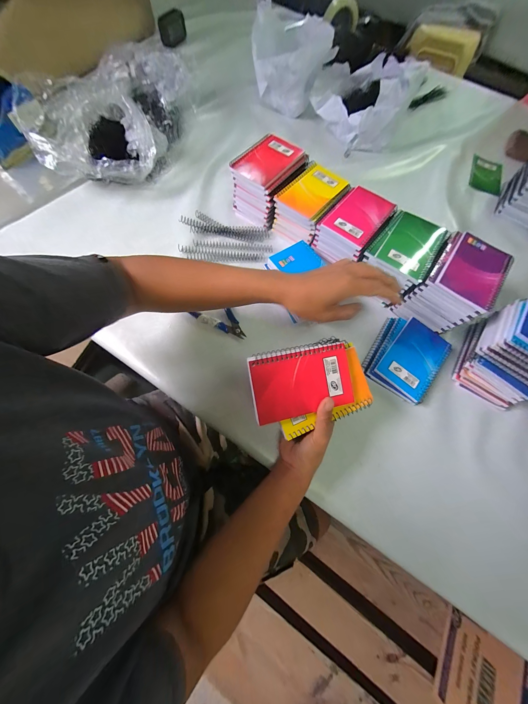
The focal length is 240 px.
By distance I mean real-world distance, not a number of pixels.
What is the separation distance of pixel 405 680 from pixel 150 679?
1015 millimetres

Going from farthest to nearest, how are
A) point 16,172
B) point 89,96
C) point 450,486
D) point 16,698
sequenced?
point 16,172, point 89,96, point 450,486, point 16,698

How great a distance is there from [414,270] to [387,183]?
1.045 feet

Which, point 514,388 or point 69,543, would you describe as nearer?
point 69,543

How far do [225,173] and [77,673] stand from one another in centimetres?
73.7

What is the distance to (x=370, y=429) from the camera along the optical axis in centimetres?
36.8

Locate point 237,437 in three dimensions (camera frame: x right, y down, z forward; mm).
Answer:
(-40, 131, 363)

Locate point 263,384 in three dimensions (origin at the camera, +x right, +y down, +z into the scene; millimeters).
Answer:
(-1, 40, 286)

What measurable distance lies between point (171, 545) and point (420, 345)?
0.46m

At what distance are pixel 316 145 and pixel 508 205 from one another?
0.47 meters

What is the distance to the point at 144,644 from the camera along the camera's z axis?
20.4 centimetres

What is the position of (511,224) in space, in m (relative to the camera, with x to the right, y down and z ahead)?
(0.577, -0.298, 0.553)

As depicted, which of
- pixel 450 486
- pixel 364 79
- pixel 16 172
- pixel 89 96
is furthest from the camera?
pixel 364 79

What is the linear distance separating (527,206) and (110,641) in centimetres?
93.3

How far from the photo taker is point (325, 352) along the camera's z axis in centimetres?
30.5

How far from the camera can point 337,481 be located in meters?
0.35

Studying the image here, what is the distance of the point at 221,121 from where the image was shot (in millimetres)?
607

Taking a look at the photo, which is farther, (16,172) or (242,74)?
(242,74)

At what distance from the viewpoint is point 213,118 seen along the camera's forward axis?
0.60 metres

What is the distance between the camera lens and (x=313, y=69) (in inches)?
21.62

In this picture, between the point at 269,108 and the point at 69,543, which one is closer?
the point at 69,543

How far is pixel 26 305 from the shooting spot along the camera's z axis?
19.4 cm

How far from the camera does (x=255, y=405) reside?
0.29m
